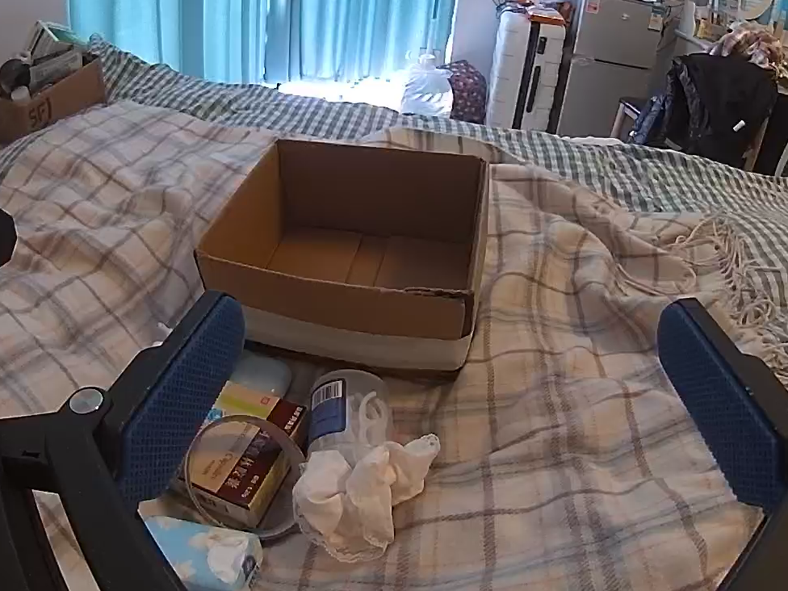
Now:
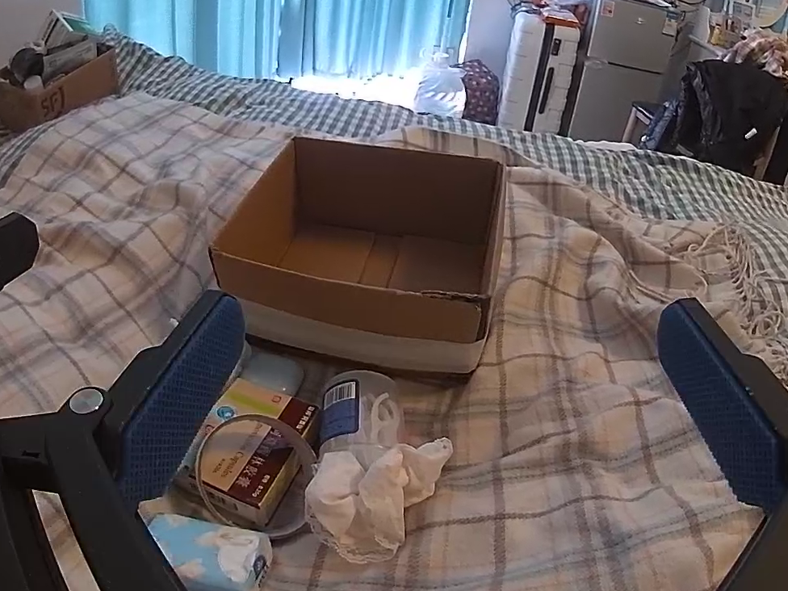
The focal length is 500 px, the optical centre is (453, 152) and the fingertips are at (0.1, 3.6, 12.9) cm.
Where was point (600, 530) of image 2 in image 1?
[590, 524]
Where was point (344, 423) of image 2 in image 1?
[331, 422]
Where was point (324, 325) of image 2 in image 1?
[312, 325]
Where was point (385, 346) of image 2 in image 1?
[372, 345]
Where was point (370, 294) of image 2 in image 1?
[356, 293]
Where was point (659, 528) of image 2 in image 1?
[650, 521]
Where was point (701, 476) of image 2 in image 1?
[693, 468]
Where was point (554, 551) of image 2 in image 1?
[544, 546]
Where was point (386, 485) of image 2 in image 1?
[373, 484]
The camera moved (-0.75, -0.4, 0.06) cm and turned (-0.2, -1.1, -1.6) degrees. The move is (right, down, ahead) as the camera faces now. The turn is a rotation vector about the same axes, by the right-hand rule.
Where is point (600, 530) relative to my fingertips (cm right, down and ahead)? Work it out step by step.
Same point in image 1: (590, 524)
Lens distortion: too large to triangulate
Depth ≈ 20.2 cm
Right of the camera ≈ 7.9 cm
Down from the camera ≈ 20.3 cm
Offset = (right, down, depth) - fingertips = (7.9, 20.3, 20.2) - (0.1, 3.6, 12.9) = (7.8, 16.7, 7.3) cm
Would closing now pinch that exact spot? no
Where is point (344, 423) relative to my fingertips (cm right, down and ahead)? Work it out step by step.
Same point in image 1: (331, 422)
Lens distortion: too large to triangulate
Depth ≈ 28.7 cm
Right of the camera ≈ -7.1 cm
Down from the camera ≈ 17.7 cm
Offset = (right, down, depth) - fingertips = (-7.1, 17.7, 28.7) - (0.1, 3.6, 12.9) = (-7.2, 14.1, 15.8) cm
Would closing now pinch that exact spot? no
